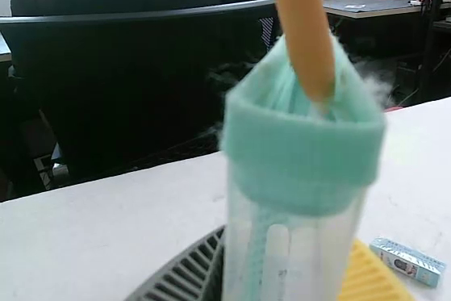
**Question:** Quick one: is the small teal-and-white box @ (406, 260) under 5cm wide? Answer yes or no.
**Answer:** yes

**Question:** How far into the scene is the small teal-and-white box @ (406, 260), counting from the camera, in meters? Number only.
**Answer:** 0.297

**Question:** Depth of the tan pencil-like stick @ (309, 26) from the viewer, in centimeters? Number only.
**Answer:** 7.6

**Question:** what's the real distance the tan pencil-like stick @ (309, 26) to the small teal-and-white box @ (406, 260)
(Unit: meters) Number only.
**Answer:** 0.268

